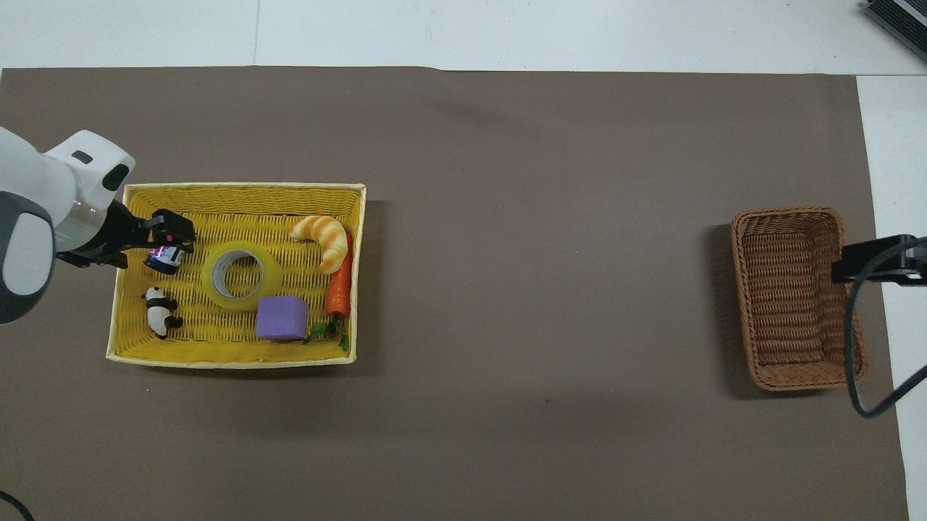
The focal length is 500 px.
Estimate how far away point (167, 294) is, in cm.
84.4
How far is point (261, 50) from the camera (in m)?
0.932
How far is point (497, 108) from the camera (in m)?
0.914
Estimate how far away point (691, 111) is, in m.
0.926
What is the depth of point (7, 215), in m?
0.413
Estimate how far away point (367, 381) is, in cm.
85.3
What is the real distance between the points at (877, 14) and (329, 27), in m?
1.048
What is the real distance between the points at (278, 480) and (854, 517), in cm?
96.2
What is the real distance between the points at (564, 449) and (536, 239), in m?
0.365
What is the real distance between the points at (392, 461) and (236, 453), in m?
0.258
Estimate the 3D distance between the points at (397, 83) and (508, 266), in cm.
39.8
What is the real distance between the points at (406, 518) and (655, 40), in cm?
97.4
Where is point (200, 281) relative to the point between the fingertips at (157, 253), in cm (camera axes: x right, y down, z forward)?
-1.2, 4.5, 13.8
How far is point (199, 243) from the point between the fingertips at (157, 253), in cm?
15.5
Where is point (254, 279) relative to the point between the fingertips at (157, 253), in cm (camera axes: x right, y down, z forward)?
7.8, 4.3, 14.2
